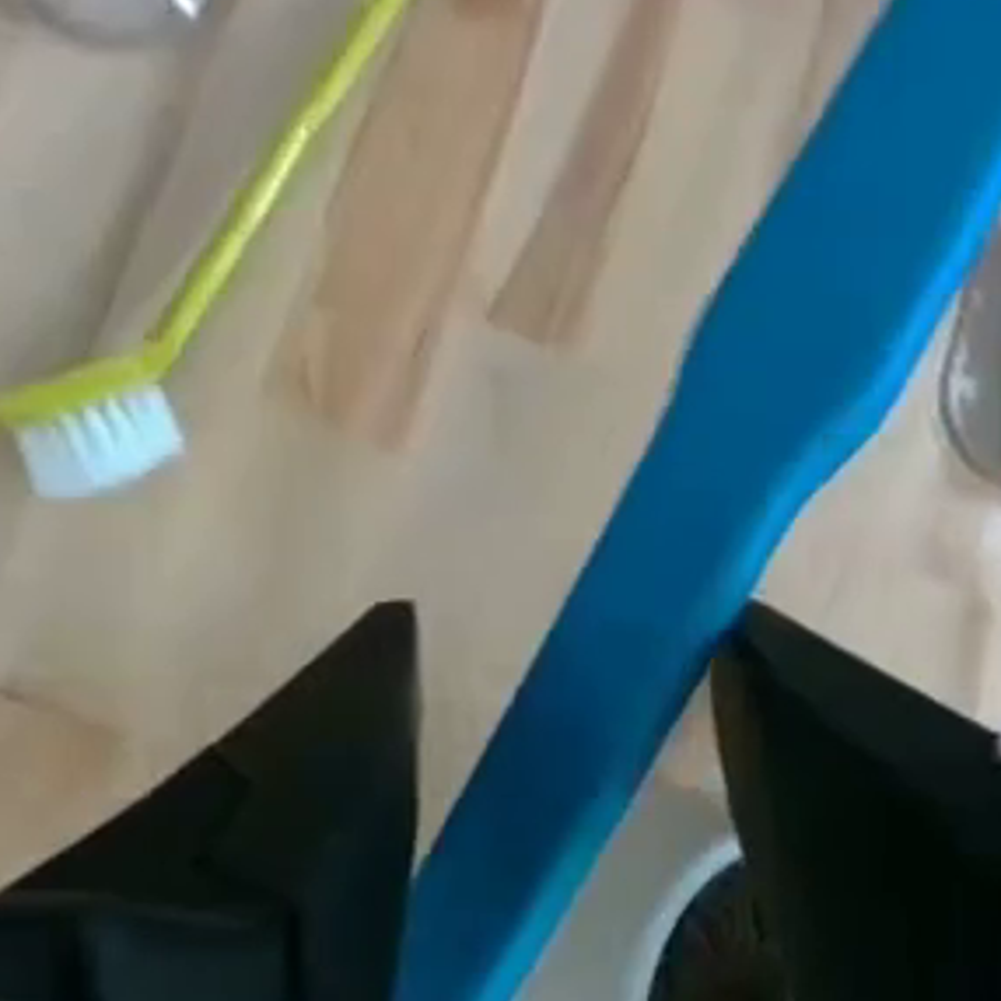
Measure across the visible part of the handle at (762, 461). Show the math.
Physical span ~ 1.7 cm
Edge pixels: (666, 406), (817, 493)
Span in pixels = sqrt((817 - 666)**2 + (493 - 406)**2) = 174 px
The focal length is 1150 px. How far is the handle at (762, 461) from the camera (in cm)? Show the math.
Depth = focal length * physical span / span in pixels = 1150 * 1.7 / 174 = 11.2 cm
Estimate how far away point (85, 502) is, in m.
0.288
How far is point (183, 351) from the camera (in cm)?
30.3
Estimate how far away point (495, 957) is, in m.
0.103
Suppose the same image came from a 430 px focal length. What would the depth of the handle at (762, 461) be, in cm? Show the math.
Depth = focal length * physical span / span in pixels = 430 * 1.7 / 174 = 4.2 cm
